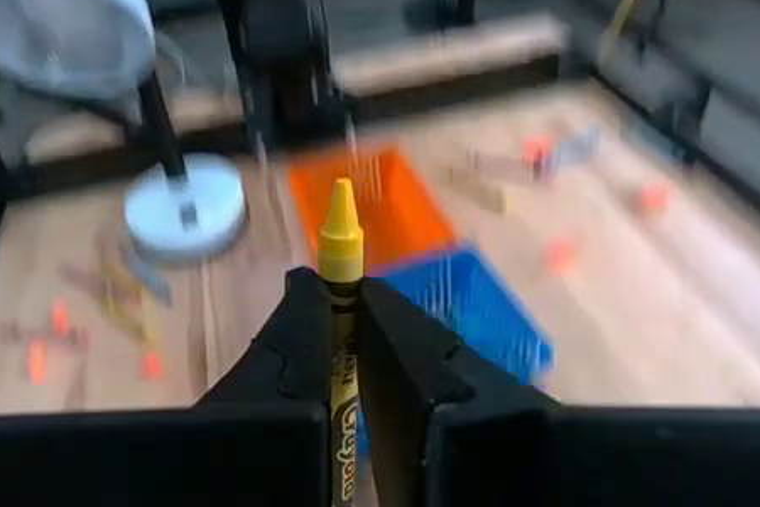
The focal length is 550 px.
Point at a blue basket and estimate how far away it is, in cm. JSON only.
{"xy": [450, 284], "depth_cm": 43.9}
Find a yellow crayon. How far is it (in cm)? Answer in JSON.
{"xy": [342, 247], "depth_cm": 9.8}
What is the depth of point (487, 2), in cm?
288.5
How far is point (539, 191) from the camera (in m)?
0.545
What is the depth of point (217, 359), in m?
0.447
